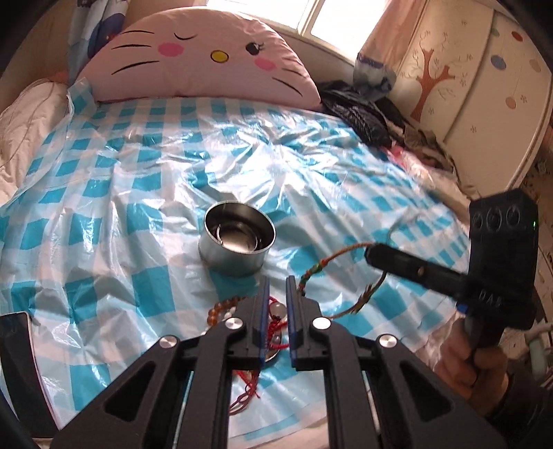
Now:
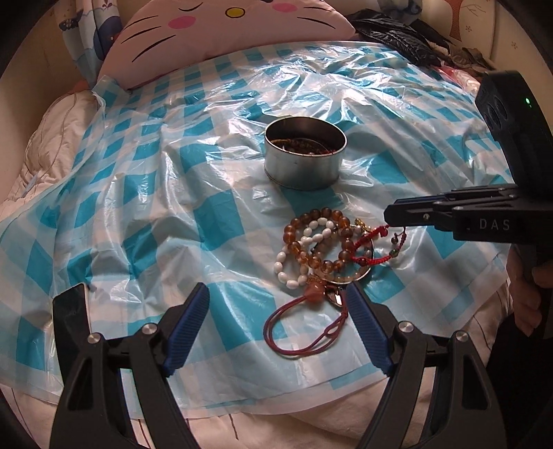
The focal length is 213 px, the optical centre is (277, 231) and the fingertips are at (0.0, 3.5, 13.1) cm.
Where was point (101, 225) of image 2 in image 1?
[47, 260]
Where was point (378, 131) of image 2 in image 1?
[308, 225]
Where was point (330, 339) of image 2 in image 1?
[242, 405]
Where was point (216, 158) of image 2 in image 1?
[158, 228]
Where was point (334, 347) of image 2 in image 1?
[245, 411]
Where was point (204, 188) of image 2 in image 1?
[143, 257]
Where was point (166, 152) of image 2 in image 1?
[114, 203]
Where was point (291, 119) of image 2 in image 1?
[230, 204]
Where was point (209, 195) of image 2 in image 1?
[148, 266]
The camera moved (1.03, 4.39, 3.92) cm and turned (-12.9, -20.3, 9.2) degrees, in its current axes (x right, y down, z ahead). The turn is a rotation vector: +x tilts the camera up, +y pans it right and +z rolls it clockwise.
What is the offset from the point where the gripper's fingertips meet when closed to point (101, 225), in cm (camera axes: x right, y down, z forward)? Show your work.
Match in image 1: (47, 260)
Lens distortion: too large to triangulate
Depth by eye ≈ 21.6 cm
Right of the camera ≈ -23.9 cm
Down from the camera ≈ -0.9 cm
From the fingertips = (right, down, depth) - fingertips = (-23.9, -0.9, 21.6) - (0.0, 3.5, 13.1) = (-23.9, -4.4, 8.5) cm
Would closing now pinch that exact spot? no
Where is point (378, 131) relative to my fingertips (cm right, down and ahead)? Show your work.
Match in image 1: (308, 225)
Lens distortion: too large to triangulate
Depth by eye ≈ 26.0 cm
Right of the camera ≈ 14.8 cm
Down from the camera ≈ -14.6 cm
From the fingertips = (right, down, depth) - fingertips = (14.8, -14.6, 26.0) - (0.0, 3.5, 13.1) = (14.8, -18.1, 12.9) cm
Would closing now pinch that exact spot? no
